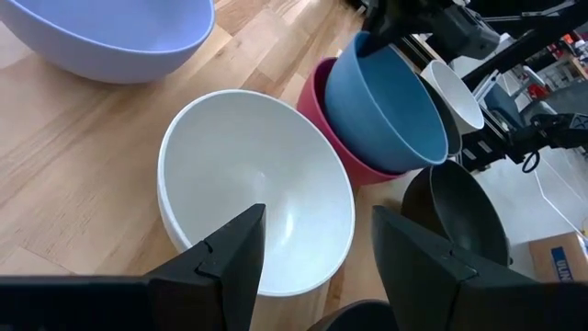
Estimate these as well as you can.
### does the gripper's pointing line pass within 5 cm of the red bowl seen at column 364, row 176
nope

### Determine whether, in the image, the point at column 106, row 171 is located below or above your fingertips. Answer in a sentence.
In the image, the point at column 106, row 171 is above the fingertips.

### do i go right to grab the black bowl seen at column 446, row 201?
yep

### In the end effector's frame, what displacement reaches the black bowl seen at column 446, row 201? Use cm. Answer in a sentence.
Using the gripper's own axes, the move from the fingertips to the black bowl seen at column 446, row 201 is 19.6 cm to the right, 12.8 cm down and 27.4 cm forward.

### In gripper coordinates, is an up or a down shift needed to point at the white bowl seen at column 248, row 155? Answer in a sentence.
To aim directly at the white bowl seen at column 248, row 155, the end effector must shift, in its own frame, down.

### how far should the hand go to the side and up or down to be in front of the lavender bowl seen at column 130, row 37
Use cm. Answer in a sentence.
You'd go 16.4 cm to the left and 7.6 cm up.

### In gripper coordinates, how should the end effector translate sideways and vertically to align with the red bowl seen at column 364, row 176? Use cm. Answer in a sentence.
In the gripper frame, pointing the fingers straight at the red bowl seen at column 364, row 176 calls for a shift of 5.7 cm to the right and 5.4 cm down.

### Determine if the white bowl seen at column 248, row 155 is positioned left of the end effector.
yep

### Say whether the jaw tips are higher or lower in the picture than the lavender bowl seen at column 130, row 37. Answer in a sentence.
In the picture, the jaw tips appear lower than the lavender bowl seen at column 130, row 37.

